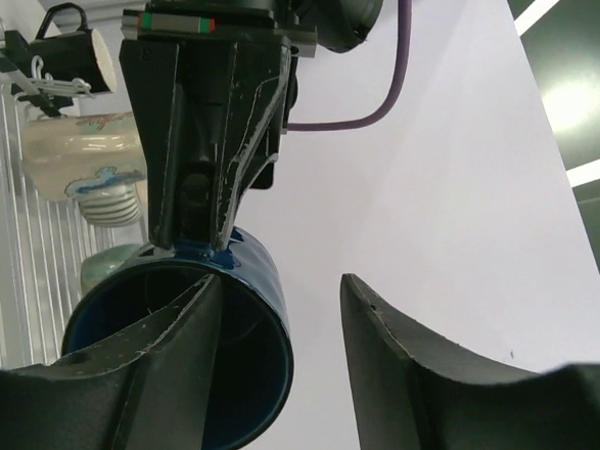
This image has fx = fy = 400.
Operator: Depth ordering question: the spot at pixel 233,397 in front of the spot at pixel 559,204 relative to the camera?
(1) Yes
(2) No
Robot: 1
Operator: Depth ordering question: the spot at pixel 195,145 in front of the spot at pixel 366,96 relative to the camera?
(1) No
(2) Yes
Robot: 2
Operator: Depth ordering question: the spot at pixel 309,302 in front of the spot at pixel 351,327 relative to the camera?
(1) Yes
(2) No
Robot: 2
